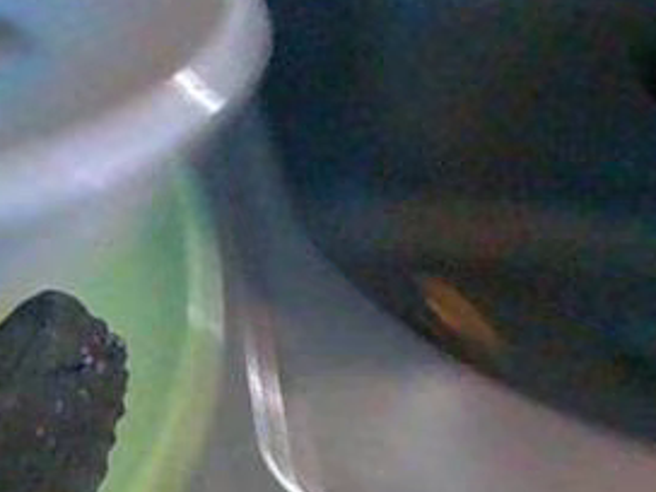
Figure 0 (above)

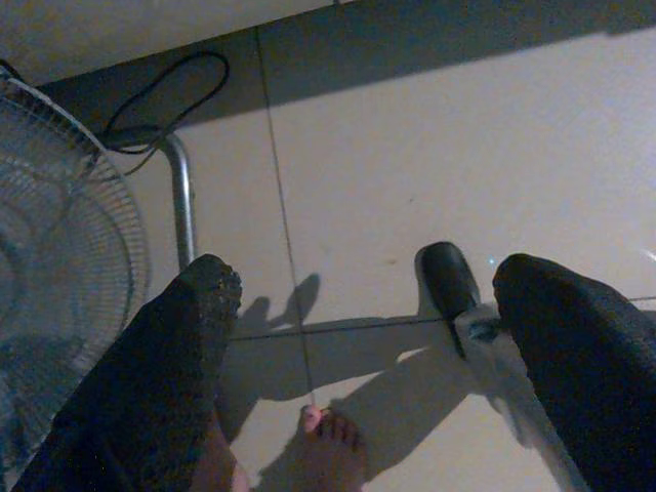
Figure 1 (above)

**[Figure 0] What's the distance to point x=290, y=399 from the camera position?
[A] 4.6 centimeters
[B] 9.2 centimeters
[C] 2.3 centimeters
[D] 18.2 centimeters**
[D]

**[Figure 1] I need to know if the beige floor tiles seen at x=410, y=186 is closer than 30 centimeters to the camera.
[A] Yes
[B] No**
[B]

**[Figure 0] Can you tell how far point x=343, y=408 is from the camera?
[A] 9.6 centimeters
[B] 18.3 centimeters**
[B]

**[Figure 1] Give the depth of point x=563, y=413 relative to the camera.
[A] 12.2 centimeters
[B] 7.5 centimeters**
[B]

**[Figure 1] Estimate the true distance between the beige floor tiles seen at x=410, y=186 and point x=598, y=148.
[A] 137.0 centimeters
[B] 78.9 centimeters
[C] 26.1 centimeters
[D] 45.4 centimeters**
[C]

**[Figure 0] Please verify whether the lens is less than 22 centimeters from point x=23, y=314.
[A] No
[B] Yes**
[B]

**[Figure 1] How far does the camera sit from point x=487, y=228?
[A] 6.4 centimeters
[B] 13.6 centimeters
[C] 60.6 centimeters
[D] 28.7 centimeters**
[C]

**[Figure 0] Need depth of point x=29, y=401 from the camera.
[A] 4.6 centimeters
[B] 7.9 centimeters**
[B]

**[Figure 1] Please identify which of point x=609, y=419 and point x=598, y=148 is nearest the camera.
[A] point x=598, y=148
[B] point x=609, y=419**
[B]

